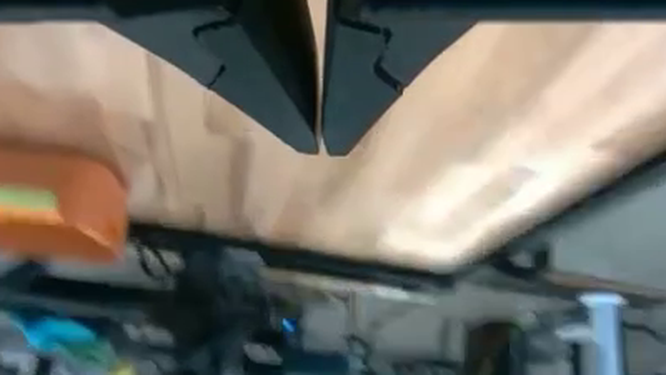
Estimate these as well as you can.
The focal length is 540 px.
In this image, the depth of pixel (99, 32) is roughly 341 millimetres.
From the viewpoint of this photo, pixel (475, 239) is 542 millimetres away.
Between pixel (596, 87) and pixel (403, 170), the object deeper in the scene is pixel (403, 170).
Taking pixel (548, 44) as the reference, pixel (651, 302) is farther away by 2312 millimetres.
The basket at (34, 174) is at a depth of 476 millimetres.
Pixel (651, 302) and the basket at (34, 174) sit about 2918 millimetres from each other.
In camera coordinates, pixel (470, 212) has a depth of 490 millimetres.
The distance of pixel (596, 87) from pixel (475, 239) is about 244 millimetres.
